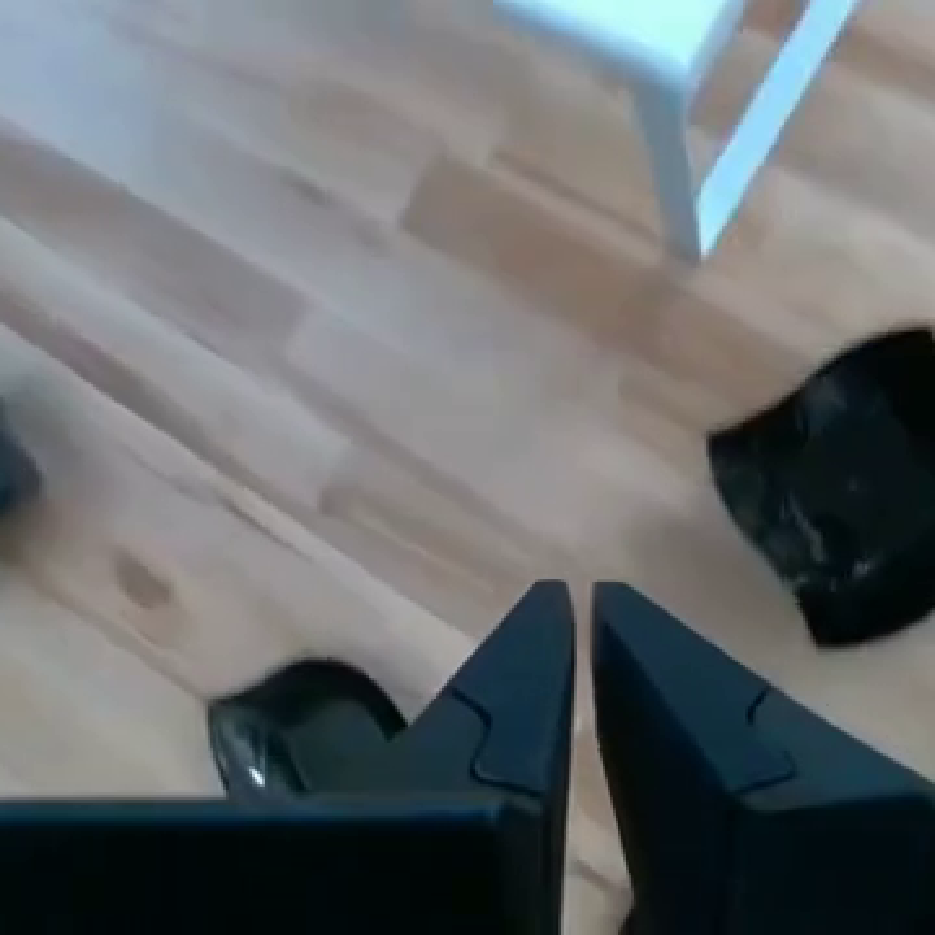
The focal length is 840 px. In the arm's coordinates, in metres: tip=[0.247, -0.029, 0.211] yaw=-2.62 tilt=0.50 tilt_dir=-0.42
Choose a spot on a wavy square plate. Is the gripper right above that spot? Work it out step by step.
Wavy square plate: at (876, 486)
Spot straight below the gripper: (715, 534)
Offset right in the image: about 0.054 m
Offset up in the image: about 0.018 m
Image right, in the arm's axes = (cos(yaw), sin(yaw)) = (cos(-2.62), sin(-2.62)) = (-0.867, -0.498)
Image up, in the arm's axes = (-sin(yaw), cos(yaw)) = (0.498, -0.867)
Move = offset right * image right + offset up * image up = 0.054 * (-0.867, -0.498) + 0.018 * (0.498, -0.867) = (-0.038, -0.042) m
Goal = tip + move = (0.247, -0.029) + (-0.038, -0.042) = (0.209, -0.071) m
Distance to move = sqrt((-0.038)^2 + (-0.042)^2) = 0.057 m
Lined up (within 0.02 m)? 0.057 >= 0.02, so no
